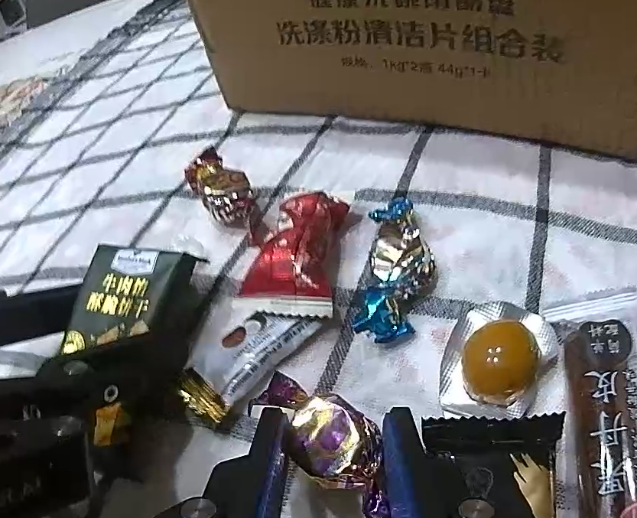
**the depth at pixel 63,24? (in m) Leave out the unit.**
0.727

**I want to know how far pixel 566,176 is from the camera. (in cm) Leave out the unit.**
18.8

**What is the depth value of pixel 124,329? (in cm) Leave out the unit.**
15.2

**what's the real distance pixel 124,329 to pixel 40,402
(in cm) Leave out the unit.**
5.7

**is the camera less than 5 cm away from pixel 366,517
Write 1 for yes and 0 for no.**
0

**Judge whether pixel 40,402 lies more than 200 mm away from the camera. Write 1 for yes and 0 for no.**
0

